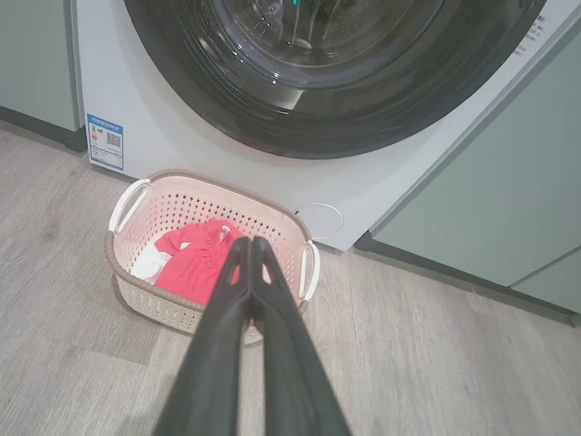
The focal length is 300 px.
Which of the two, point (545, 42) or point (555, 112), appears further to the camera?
point (555, 112)

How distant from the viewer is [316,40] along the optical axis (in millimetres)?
456

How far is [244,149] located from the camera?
0.55 metres

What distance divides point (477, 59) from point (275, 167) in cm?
33.3

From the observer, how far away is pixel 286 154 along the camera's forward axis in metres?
0.49

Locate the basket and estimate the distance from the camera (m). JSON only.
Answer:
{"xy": [212, 200], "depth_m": 0.554}

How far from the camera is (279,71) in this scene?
0.47 m

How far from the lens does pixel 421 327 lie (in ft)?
2.38

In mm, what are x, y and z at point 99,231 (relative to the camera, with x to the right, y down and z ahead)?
(-370, 26, 541)

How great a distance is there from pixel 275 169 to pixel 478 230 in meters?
0.46

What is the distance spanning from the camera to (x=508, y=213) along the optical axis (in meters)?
0.64

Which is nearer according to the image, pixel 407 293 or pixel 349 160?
pixel 349 160

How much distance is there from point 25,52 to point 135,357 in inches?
21.27

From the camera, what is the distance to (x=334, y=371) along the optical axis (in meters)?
0.56

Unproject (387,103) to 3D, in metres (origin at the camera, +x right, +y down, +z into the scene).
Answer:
(0.136, -0.162, 0.440)

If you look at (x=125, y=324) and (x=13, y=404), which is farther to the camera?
(x=125, y=324)

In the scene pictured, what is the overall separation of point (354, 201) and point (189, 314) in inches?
15.28

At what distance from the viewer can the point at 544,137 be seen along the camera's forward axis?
20.31 inches
